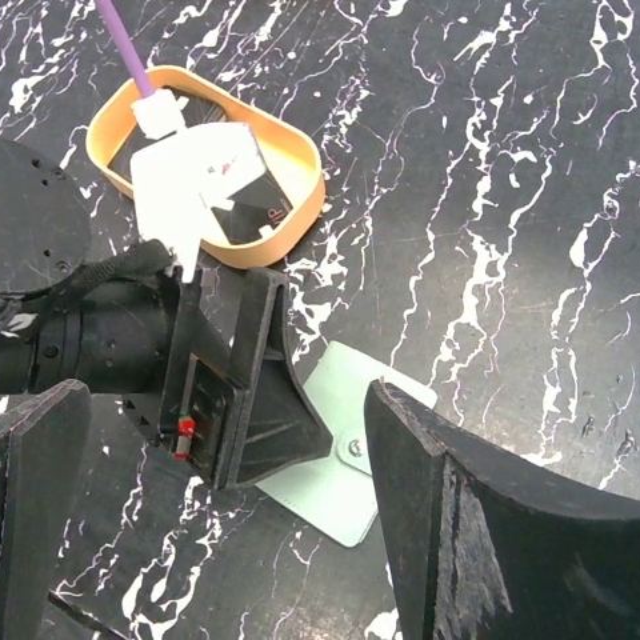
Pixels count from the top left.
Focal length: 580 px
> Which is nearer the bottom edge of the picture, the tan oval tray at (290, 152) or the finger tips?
the finger tips
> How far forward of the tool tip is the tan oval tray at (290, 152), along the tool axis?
roughly 292 mm
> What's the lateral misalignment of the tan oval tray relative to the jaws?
right by 38 mm
